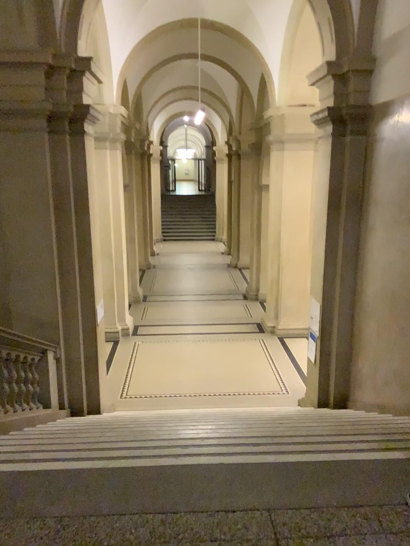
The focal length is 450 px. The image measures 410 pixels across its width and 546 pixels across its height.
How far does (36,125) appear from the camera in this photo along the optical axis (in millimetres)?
4840

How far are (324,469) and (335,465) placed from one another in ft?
0.19

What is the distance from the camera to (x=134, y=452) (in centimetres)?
210

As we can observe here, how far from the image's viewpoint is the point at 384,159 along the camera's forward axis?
4.67m

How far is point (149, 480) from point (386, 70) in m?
4.40

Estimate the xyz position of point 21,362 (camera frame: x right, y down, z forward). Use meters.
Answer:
(-1.70, 0.89, 4.20)

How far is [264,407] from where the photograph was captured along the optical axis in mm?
4996

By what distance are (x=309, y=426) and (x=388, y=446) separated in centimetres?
74

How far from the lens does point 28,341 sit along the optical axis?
422 cm

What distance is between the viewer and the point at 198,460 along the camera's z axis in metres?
2.04

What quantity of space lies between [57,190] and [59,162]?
31 centimetres

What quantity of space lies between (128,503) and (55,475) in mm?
391

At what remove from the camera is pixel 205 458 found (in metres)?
2.06

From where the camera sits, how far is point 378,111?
4.75 metres

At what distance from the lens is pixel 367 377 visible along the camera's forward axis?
194 inches

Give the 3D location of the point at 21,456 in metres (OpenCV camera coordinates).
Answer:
(-0.85, 0.88, 2.09)

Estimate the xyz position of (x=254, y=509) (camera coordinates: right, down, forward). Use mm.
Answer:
(194, 943, 1751)
